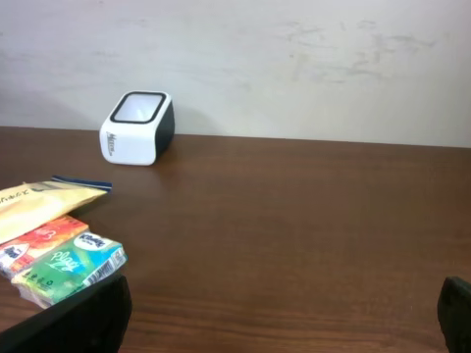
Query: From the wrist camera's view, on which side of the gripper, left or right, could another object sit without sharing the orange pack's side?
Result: right
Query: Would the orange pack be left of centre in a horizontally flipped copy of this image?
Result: no
